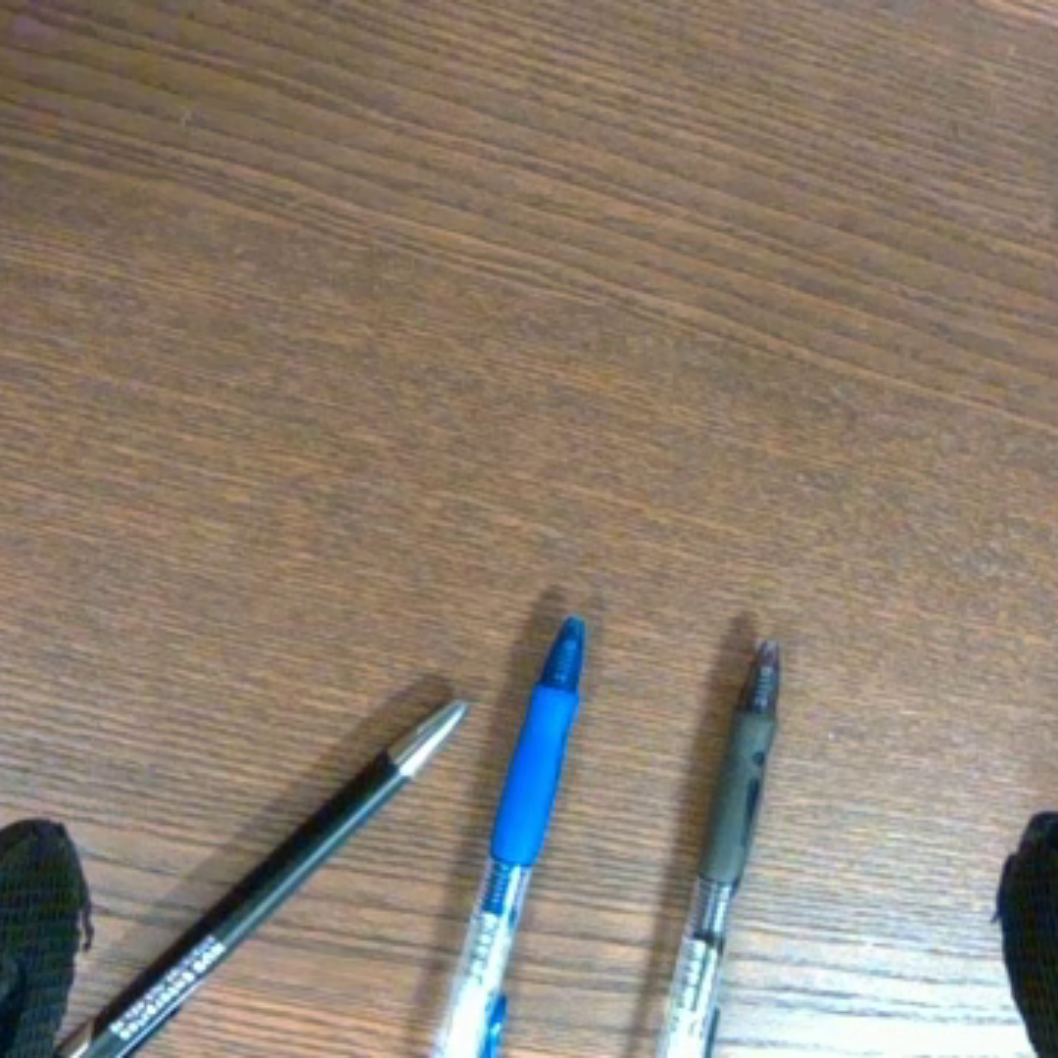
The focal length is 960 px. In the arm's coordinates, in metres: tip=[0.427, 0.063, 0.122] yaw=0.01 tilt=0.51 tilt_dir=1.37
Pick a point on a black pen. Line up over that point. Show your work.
Black pen: pixel (154, 994)
Going straight down, the gripper lands at: (489, 697)
Gap right in the picture: about -0.073 m
Gap up in the picture: about -0.064 m
Picture right, in the arm's axes = (cos(yaw), sin(yaw)) = (cos(0.01), sin(0.01)) = (1.000, 0.010)
Picture up, in the arm's axes = (-sin(yaw), cos(yaw)) = (-0.010, 1.000)
Move = gap right * picture right + gap up * picture up = -0.073 * (1.000, 0.010) + (-0.064) * (-0.010, 1.000) = (-0.072, -0.065) m
Goal = tip + move = (0.427, 0.063) + (-0.072, -0.065) = (0.355, -0.002) m
Length of the move = sqrt((-0.072)^2 + (-0.065)^2) = 0.097 m
Lined up before the move (within 0.02 m)? 0.097 >= 0.02, so no
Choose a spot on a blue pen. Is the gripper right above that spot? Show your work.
Blue pen: pixel (480, 1003)
Going straight down, the gripper lands at: (489, 697)
Gap right in the picture: about -0.002 m
Gap up in the picture: about -0.069 m
Picture right, in the arm's axes = (cos(yaw), sin(yaw)) = (cos(0.01), sin(0.01)) = (1.000, 0.010)
Picture up, in the arm's axes = (-sin(yaw), cos(yaw)) = (-0.010, 1.000)
Move = gap right * picture right + gap up * picture up = -0.002 * (1.000, 0.010) + (-0.069) * (-0.010, 1.000) = (-0.001, -0.069) m
Goal = tip + move = (0.427, 0.063) + (-0.001, -0.069) = (0.426, -0.006) m
Length of the move = sqrt((-0.001)^2 + (-0.069)^2) = 0.069 m
Lined up (within 0.02 m)? 0.069 >= 0.02, so no
